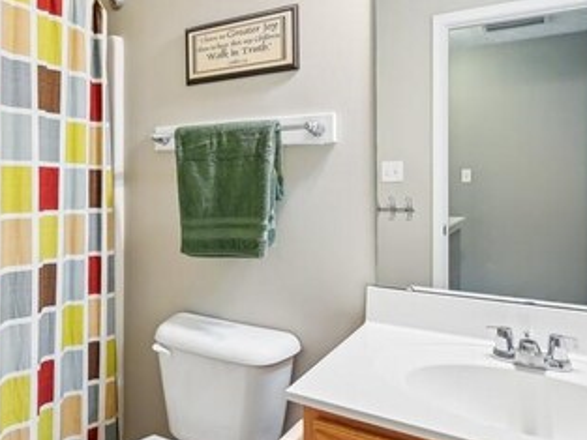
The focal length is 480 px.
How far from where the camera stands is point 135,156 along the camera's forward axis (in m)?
1.72

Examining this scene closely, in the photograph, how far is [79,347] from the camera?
1.61m

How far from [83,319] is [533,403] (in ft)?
4.30

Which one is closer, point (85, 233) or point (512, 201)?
point (512, 201)

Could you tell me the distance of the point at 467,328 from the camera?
4.31ft

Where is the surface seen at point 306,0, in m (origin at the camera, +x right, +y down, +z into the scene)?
(0.03, -0.65, 1.41)

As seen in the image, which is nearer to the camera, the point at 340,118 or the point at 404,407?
the point at 404,407

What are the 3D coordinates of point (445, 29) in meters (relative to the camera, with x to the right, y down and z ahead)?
(0.38, -0.50, 1.31)

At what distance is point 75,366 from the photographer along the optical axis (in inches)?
63.3

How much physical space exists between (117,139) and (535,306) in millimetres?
1389

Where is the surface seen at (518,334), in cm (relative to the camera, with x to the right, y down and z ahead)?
(51, 26, 127)

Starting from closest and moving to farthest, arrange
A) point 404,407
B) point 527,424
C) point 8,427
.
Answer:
1. point 404,407
2. point 527,424
3. point 8,427

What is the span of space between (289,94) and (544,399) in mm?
968

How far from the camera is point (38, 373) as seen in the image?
1.42 metres

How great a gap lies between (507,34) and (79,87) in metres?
1.28

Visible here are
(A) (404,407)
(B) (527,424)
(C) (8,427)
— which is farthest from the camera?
(C) (8,427)

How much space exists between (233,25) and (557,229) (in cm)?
105

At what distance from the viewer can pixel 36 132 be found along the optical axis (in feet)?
4.42

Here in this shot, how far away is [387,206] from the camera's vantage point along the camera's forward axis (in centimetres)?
138

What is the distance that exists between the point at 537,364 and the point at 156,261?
1166 mm

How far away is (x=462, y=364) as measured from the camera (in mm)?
1167

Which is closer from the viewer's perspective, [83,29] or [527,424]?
[527,424]

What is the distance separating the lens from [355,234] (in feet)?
4.66
